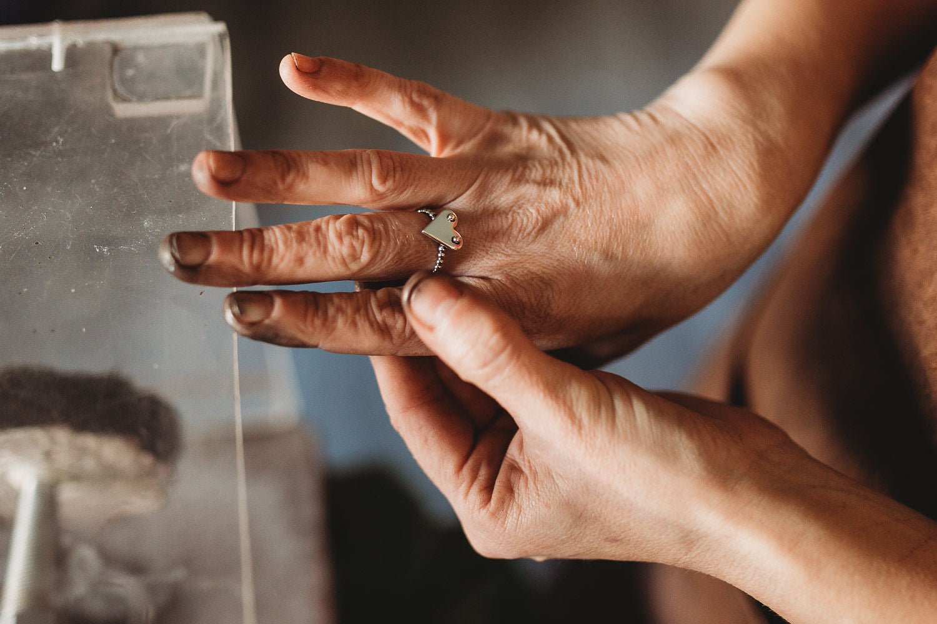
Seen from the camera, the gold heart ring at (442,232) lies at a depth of 27.2 cm.
